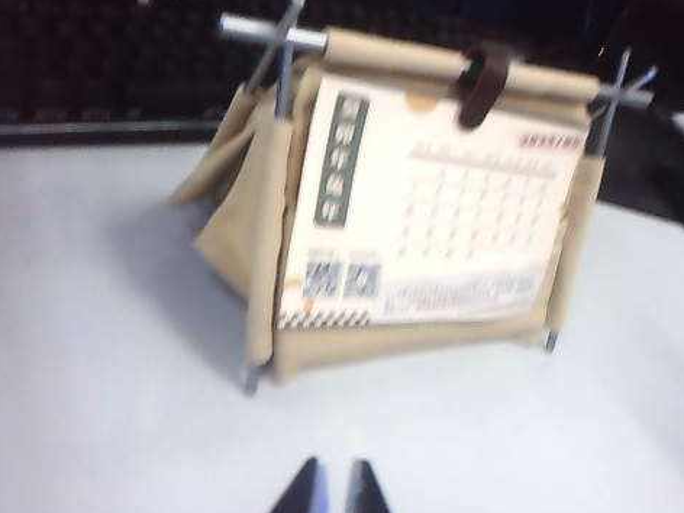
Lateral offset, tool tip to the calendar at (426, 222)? 1.9 cm right
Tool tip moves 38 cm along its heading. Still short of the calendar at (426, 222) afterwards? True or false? false
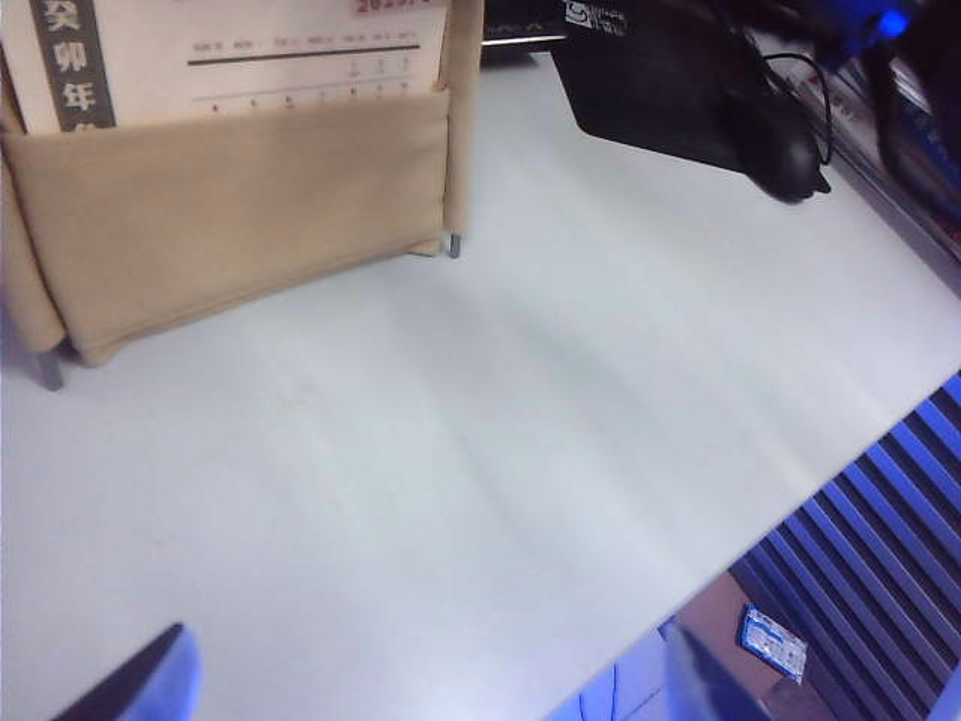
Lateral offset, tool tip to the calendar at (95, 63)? 11.0 cm left
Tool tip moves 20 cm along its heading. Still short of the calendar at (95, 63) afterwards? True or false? false
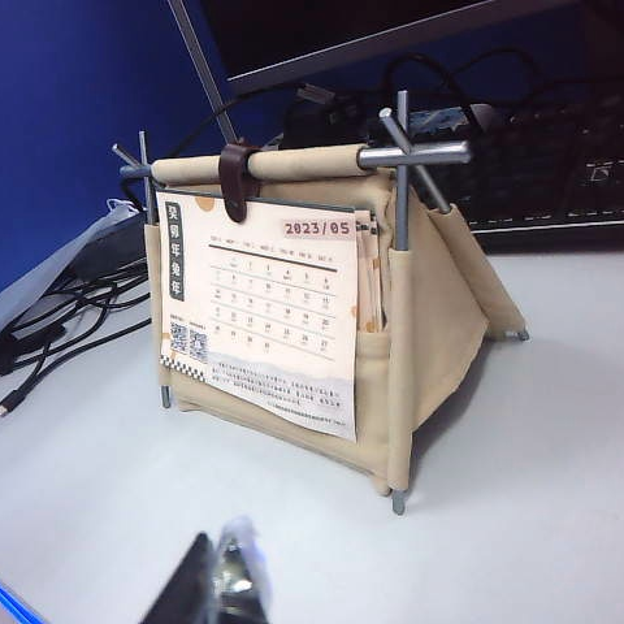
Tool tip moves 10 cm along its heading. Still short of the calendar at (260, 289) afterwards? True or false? true
